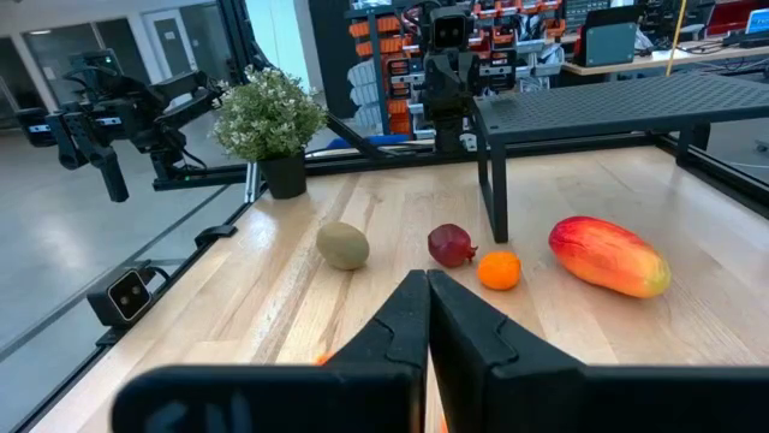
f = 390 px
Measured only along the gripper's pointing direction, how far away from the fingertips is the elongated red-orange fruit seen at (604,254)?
8.7in ahead.
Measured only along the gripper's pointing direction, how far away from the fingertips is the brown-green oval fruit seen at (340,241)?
12.3in ahead.
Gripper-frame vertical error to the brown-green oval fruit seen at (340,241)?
You'd move 4.9in down.
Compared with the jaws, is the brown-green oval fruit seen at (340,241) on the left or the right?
Easy: left.
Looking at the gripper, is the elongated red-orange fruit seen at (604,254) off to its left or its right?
Looks like right.
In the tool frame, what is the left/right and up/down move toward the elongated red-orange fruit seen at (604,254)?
You'd move 7.4in to the right and 3.9in down.
